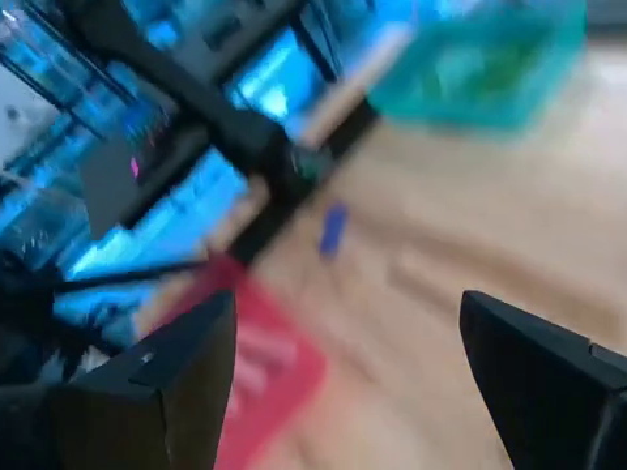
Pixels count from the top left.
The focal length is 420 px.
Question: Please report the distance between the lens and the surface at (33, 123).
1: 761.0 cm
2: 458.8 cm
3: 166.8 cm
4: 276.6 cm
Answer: 4

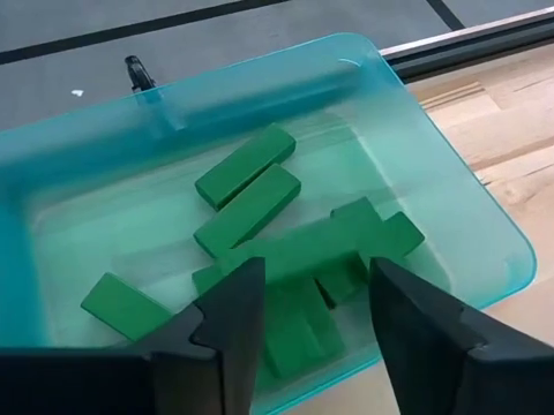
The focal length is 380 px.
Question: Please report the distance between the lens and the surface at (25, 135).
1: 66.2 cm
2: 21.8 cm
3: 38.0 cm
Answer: 2

